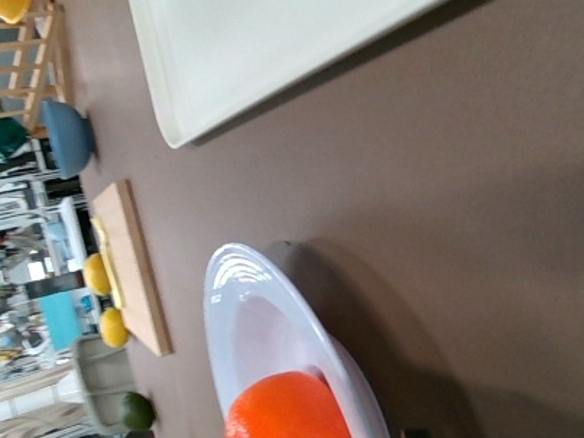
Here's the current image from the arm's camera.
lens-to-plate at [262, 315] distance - 32 cm.
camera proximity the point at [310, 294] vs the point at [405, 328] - The point at [405, 328].
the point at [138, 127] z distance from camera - 61 cm.
